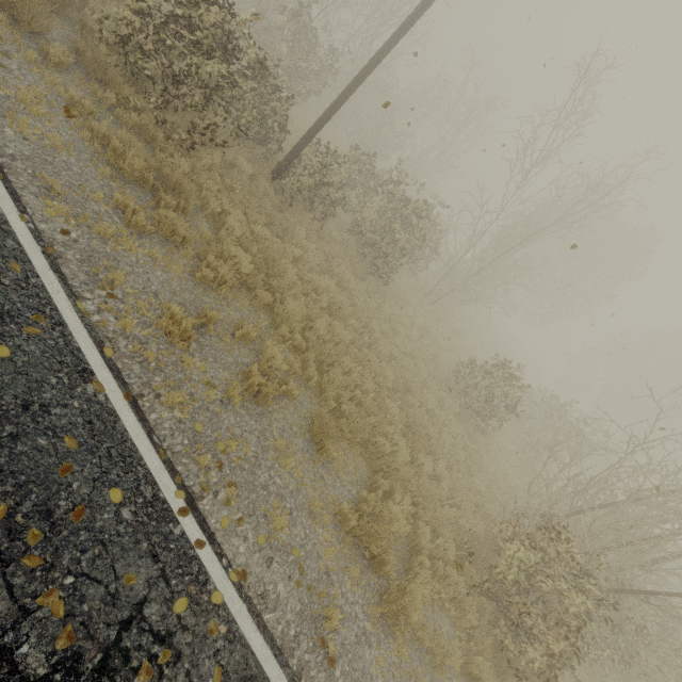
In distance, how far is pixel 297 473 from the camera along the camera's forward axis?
221 inches

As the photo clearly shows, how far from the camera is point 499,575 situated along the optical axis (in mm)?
6844

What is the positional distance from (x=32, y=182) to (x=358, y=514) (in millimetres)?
7257

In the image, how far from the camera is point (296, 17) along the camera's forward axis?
1442 centimetres

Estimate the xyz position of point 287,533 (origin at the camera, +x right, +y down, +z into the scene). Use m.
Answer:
(-0.77, 2.75, 4.87)

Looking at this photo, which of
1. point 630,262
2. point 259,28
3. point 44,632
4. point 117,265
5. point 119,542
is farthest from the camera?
point 630,262

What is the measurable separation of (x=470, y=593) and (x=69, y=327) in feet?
27.7

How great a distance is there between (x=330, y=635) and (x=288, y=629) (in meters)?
0.68

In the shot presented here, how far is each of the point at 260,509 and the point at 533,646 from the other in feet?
19.9

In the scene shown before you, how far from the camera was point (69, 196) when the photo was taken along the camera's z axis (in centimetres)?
518

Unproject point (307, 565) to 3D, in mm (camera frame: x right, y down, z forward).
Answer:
(-478, 3197, 4859)

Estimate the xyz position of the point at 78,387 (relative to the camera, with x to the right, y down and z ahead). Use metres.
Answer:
(-2.87, 0.51, 3.72)

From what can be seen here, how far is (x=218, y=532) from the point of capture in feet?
13.6

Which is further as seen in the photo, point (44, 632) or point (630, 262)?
point (630, 262)

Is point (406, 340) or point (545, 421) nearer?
point (406, 340)

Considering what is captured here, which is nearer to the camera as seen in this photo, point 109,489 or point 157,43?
point 109,489

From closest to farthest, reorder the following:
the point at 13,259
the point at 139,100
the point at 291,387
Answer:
the point at 13,259 < the point at 291,387 < the point at 139,100

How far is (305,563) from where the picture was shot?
191 inches

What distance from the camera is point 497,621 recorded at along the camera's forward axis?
698 centimetres

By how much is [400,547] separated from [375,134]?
27597 millimetres

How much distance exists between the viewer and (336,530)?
5.60 metres

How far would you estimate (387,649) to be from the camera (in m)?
5.11

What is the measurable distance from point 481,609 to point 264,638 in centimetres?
592
